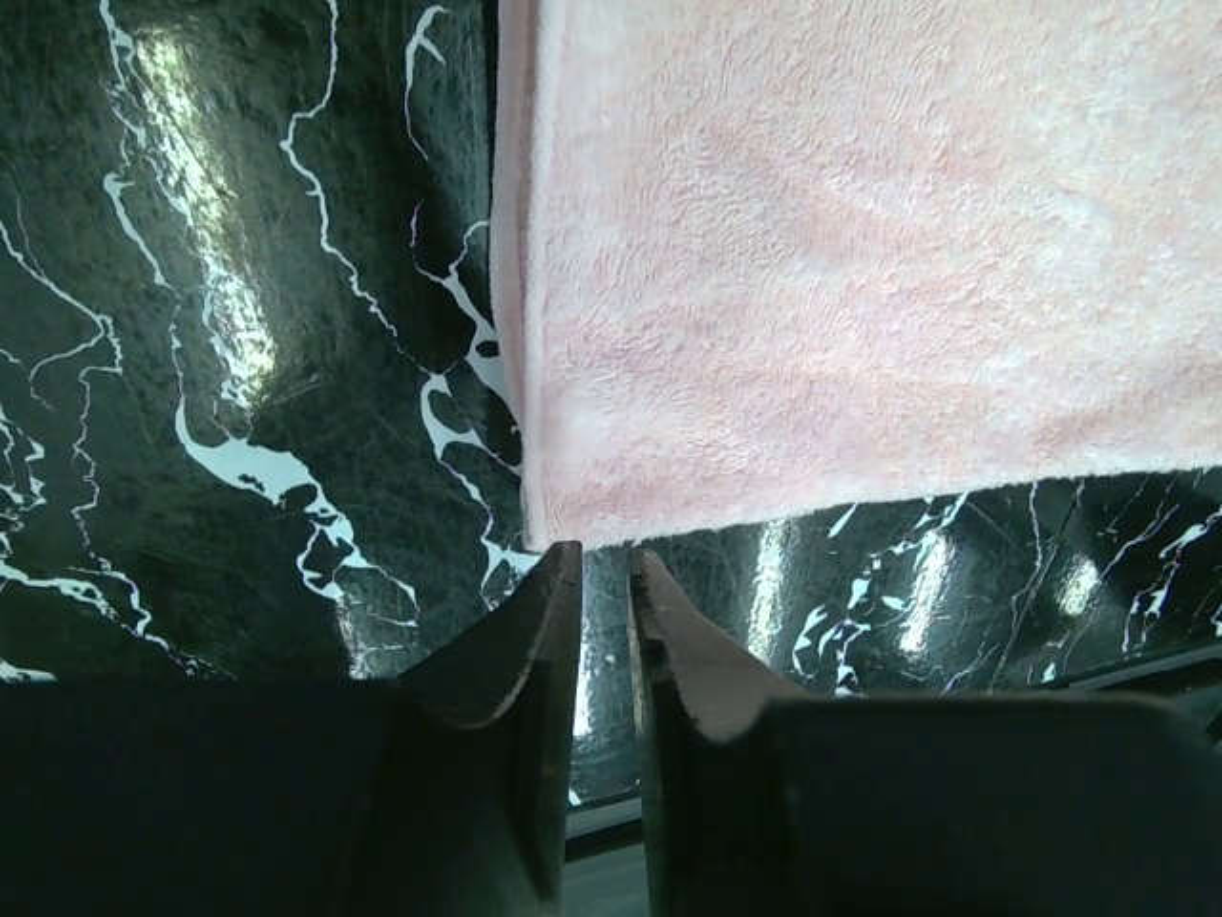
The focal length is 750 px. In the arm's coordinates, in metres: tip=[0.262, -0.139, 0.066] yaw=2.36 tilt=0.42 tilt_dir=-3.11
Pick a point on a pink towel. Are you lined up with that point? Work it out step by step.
Pink towel: at (829, 253)
Where the gripper would land: (563, 471)
Gap right in the image ~ 0.065 m
Gap up in the image ~ 0.047 m
Image right, in the arm's axes = (cos(yaw), sin(yaw)) = (cos(2.36), sin(2.36)) = (-0.710, 0.704)
Image up, in the arm's axes = (-sin(yaw), cos(yaw)) = (-0.704, -0.710)
Move = gap right * image right + gap up * image up = 0.065 * (-0.710, 0.704) + 0.047 * (-0.704, -0.710) = (-0.079, 0.012) m
Target = tip + move = (0.262, -0.139) + (-0.079, 0.012) = (0.183, -0.127) m
Length of the move = sqrt((-0.079)**2 + 0.012**2) = 0.080 m
Lined up (within 0.02 m)? 0.080 >= 0.02, so no
